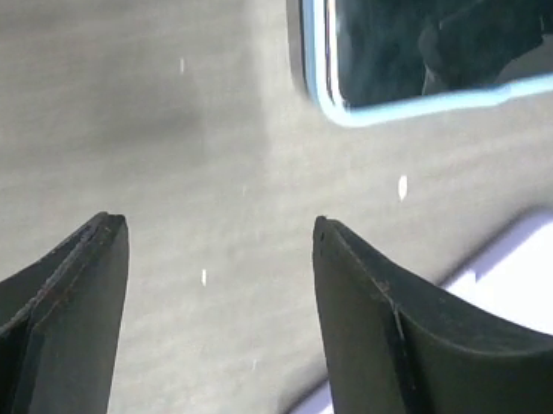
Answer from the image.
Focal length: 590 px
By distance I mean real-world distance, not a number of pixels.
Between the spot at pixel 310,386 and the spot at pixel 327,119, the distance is 0.119 metres.
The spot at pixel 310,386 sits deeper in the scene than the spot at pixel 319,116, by 0.058 metres.
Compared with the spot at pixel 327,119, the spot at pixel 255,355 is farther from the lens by 0.039 metres.
